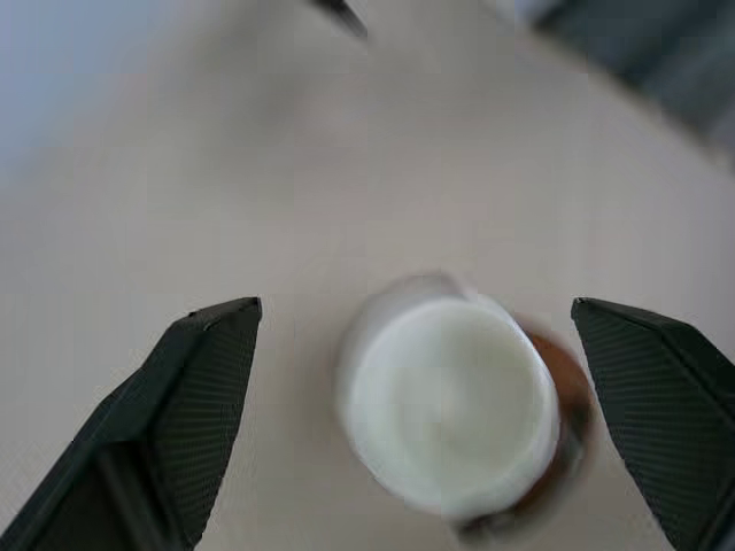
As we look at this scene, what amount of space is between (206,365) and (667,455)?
0.075 meters

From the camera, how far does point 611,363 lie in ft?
0.289

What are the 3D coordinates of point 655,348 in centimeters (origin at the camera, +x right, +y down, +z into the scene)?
(4.7, 1.2, 7.4)

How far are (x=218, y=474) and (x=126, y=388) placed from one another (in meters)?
0.024

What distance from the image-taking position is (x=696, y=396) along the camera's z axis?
0.064 metres

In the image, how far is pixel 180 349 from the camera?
2.72 inches

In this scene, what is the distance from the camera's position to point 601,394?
92 mm

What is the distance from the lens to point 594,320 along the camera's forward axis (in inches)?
3.72

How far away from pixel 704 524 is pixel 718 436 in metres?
0.013

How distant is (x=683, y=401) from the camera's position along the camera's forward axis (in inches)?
2.63

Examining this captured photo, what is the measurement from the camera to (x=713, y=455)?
6.2 cm

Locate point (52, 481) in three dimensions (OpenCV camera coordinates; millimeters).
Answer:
(-40, 26, 56)

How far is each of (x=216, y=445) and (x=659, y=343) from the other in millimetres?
74

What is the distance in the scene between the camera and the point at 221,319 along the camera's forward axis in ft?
0.260

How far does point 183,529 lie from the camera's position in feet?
0.213

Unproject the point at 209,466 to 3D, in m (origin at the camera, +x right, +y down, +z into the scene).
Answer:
(-0.026, 0.031, 0.072)

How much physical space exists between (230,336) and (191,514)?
0.029 meters
